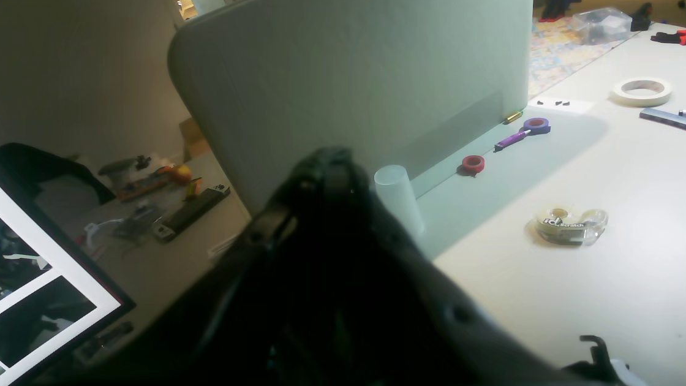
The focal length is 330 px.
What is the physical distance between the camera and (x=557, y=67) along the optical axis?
1.000 meters

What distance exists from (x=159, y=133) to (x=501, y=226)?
3.070 meters

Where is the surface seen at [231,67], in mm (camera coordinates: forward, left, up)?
(504, 170, 191)

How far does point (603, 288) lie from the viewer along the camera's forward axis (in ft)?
1.558

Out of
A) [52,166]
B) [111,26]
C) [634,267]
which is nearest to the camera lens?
[634,267]

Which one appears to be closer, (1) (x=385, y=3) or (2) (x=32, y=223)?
(2) (x=32, y=223)

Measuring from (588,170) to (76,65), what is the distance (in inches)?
125.76

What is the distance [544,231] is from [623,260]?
0.359 ft

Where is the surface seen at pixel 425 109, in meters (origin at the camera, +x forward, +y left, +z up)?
(0.727, -0.177, 0.179)

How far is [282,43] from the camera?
52.8cm

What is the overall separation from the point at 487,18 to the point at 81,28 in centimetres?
294.0

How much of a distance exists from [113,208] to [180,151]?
2.108 metres

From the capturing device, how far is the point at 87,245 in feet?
3.298

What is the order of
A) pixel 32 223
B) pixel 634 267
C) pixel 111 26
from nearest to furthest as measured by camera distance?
pixel 32 223 → pixel 634 267 → pixel 111 26

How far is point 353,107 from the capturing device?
2.084ft

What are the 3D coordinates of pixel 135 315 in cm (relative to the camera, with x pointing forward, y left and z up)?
(70.9, 46.0, -27.0)

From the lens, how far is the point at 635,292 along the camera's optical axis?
457 millimetres

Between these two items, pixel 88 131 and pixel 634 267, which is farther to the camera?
pixel 88 131

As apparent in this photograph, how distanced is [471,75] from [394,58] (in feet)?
0.716

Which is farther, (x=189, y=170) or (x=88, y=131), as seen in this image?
(x=88, y=131)

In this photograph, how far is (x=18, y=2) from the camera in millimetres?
2160

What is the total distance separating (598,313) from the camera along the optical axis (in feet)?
1.481

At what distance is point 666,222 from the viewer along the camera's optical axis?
0.521 meters
